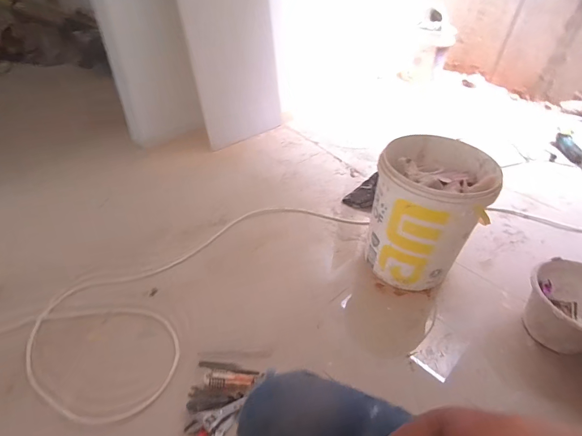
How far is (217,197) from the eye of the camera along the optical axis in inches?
55.75

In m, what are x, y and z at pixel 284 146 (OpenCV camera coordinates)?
(-0.029, -0.346, 1.712)

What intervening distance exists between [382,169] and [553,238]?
2.875ft

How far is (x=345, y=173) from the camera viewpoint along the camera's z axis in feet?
4.853

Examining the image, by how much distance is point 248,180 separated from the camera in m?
1.502

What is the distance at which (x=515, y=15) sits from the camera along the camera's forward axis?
2268 mm

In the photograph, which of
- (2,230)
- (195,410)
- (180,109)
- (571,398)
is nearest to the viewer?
(195,410)

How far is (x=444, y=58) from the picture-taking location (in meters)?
2.480

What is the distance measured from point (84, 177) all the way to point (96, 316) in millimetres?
1077

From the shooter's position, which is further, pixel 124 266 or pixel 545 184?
pixel 545 184

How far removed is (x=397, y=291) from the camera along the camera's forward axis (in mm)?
1024

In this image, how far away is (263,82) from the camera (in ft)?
5.596

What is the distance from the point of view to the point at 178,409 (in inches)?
29.12

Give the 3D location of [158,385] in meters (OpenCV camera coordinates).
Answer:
(-0.305, 0.387, 0.785)

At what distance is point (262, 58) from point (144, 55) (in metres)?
0.506

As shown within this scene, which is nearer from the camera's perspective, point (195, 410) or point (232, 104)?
point (195, 410)

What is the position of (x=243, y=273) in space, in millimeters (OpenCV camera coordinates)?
(-144, 172, 1058)

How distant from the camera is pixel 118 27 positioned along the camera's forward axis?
1380mm

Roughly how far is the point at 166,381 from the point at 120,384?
103 millimetres

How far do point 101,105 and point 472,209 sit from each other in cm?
235.9

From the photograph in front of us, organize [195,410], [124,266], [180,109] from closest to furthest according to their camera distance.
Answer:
[195,410]
[124,266]
[180,109]

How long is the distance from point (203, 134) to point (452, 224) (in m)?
1.160

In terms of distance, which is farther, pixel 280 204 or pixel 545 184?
pixel 545 184
